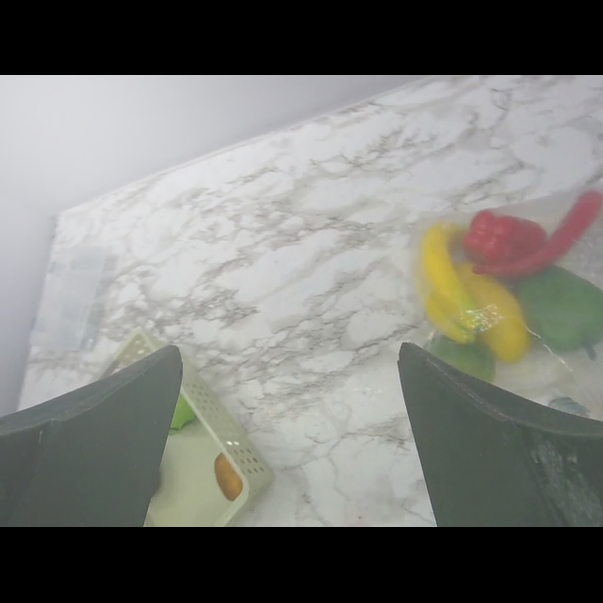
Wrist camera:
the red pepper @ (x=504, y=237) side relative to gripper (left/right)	right
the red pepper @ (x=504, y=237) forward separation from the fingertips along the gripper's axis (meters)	0.203
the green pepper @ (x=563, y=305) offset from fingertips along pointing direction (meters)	0.136
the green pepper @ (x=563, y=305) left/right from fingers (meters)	right: 0.251
